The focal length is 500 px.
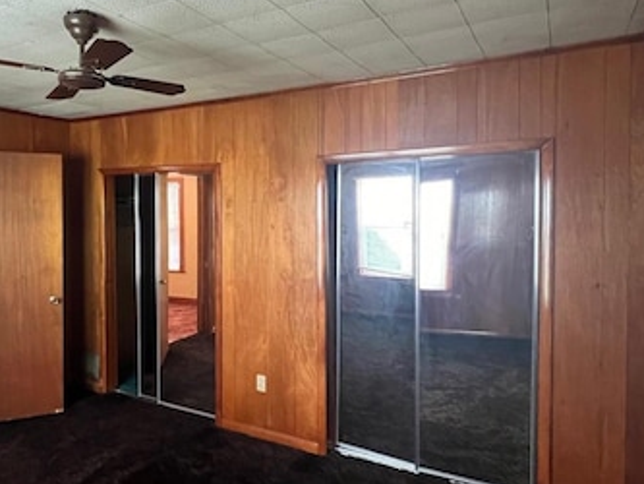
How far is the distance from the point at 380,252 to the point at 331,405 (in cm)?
117

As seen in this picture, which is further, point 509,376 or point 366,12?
point 509,376

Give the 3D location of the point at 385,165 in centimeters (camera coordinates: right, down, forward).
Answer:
(43, -56, 367)

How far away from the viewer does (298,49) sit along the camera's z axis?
8.71 feet

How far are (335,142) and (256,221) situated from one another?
81 centimetres

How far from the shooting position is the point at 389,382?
14.3ft

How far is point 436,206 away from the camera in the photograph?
5.28 m

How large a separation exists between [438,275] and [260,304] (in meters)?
2.56

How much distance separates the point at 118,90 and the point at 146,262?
1689 millimetres

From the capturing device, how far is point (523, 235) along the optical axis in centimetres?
505

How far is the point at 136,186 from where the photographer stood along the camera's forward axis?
13.8 feet

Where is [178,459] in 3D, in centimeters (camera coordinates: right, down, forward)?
(-96, 142, 322)

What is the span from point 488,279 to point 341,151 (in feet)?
9.06

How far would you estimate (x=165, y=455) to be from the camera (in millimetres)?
3266

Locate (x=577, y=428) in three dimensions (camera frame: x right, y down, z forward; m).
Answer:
(1.31, 0.97, 2.85)

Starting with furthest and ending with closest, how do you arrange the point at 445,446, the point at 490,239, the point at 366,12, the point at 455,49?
the point at 490,239 > the point at 445,446 > the point at 455,49 > the point at 366,12

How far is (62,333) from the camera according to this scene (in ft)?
12.9

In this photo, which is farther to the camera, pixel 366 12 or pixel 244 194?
pixel 244 194

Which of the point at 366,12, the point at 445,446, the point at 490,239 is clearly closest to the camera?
the point at 366,12

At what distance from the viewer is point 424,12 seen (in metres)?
2.24

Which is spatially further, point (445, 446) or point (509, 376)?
point (509, 376)

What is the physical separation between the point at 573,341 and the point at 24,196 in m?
3.89

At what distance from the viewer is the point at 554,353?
9.39ft
